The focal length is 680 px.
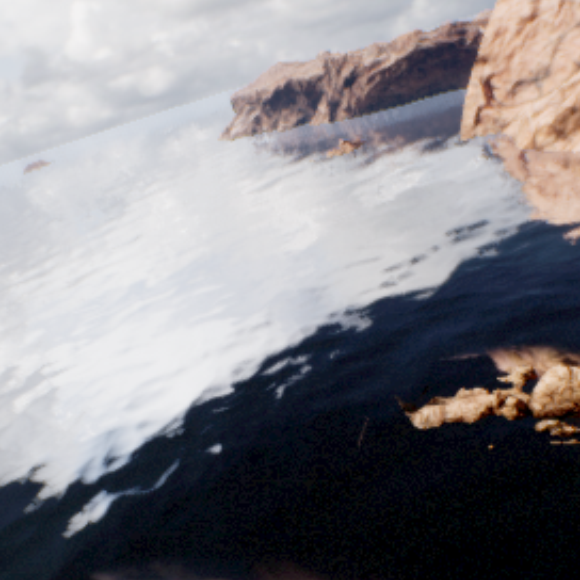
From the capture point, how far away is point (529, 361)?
48642mm

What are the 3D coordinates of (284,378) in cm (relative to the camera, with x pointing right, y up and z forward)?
(-46, -776, 5720)

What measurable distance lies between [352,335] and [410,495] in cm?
2424

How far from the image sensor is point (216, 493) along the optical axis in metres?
44.0

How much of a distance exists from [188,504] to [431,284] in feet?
112

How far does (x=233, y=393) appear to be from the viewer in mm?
57259

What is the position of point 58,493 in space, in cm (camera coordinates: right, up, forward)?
(-1755, -1558, 4985)

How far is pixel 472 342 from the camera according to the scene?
53.7 m

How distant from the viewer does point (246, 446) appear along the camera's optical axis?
4850cm

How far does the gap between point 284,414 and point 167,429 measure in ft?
33.6

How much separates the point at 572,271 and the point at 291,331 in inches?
1016

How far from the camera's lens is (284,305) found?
73.2 metres

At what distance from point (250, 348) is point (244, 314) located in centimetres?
955

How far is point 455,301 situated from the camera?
2434 inches

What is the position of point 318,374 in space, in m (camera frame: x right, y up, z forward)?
(2.37, -7.26, 56.13)

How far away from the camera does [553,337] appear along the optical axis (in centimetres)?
5085

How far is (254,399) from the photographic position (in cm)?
5509
